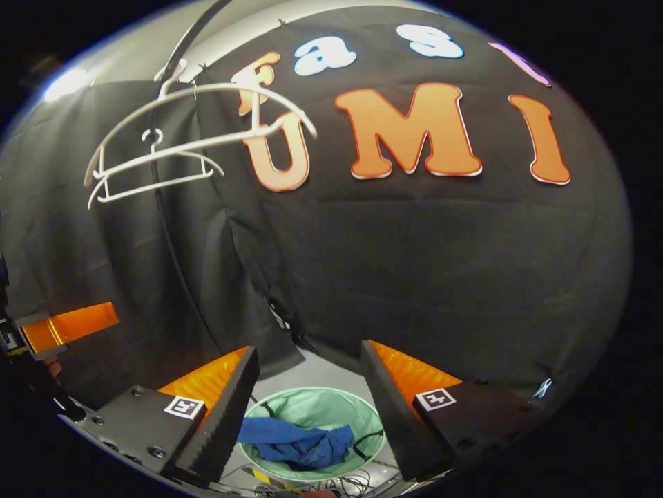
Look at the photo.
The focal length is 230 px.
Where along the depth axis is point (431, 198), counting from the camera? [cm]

57.9 cm

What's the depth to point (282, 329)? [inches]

41.7 in

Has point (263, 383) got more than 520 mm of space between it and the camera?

yes

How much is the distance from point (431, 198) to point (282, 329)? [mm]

968 mm

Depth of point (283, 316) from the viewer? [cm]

110.5 cm

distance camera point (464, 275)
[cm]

60.1 cm

